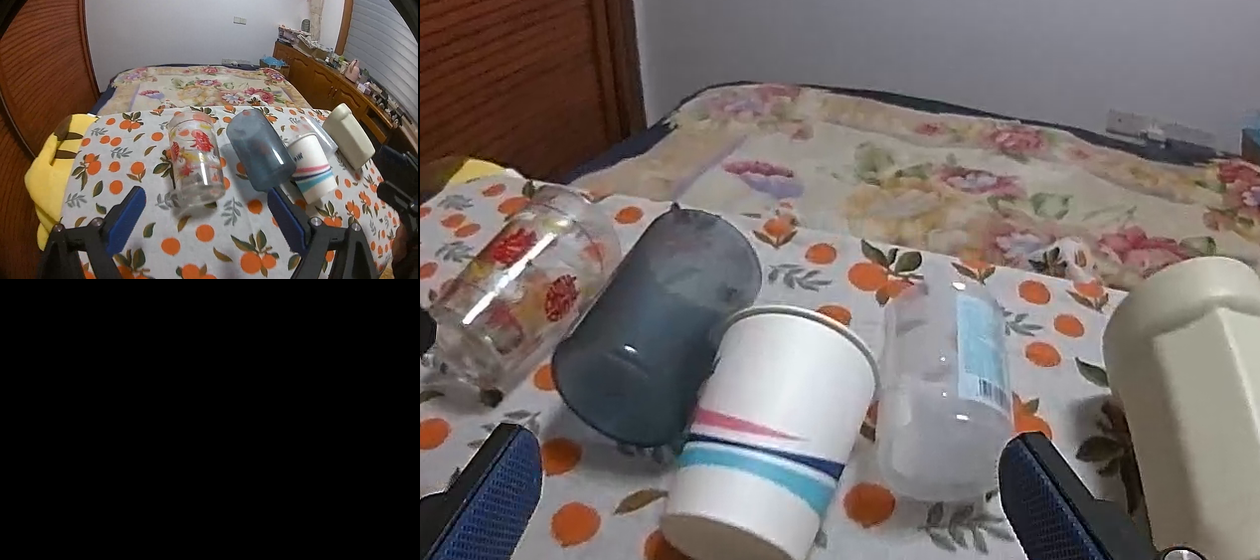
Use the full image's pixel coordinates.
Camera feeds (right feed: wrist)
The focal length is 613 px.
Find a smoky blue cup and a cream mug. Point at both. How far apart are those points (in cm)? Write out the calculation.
Smoky blue cup: at (653, 335), depth ≈ 24.1 cm
Cream mug: at (1220, 419), depth ≈ 17.1 cm
Offset in the image plane ≈ 21.0 cm
Depth offset = 24.1 - 17.1 = 7.0 cm
Straight-line distance = √(offset in the image plane² + depth offset²) = √(21.0² + 7.0²) = 22.1 cm
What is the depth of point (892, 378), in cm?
23.3
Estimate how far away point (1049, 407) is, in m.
0.271
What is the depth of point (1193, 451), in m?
0.172
